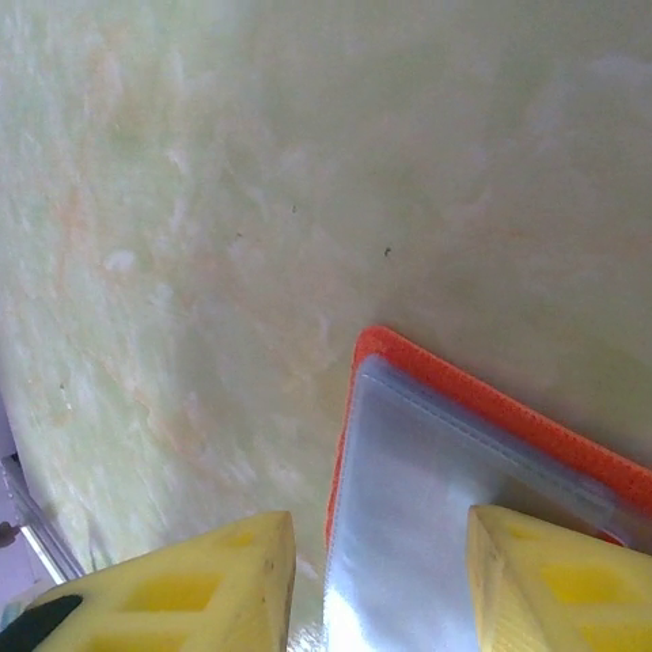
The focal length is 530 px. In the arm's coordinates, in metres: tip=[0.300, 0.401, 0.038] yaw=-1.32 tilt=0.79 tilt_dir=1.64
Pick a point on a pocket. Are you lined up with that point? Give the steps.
Pocket: at (408, 489)
Going straight down, the gripper lands at: (433, 496)
Gap right in the picture ≈ -0.007 m
Gap up in the picture ≈ -0.001 m
Picture right, in the arm's axes = (cos(yaw), sin(yaw)) = (cos(-1.32), sin(-1.32)) = (0.248, -0.969)
Picture up, in the arm's axes = (-sin(yaw), cos(yaw)) = (0.969, 0.248)
Move = gap right · picture right + gap up · picture up = -0.007 · (0.248, -0.969) + (-0.001) · (0.969, 0.248) = (-0.003, 0.007) m
New position = tip + move = (0.300, 0.401) + (-0.003, 0.007) = (0.297, 0.408) m
Length of the move = √((-0.003)² + 0.007²) = 0.008 m
Lined up (within 0.02 m)? 0.008 < 0.02, so yes
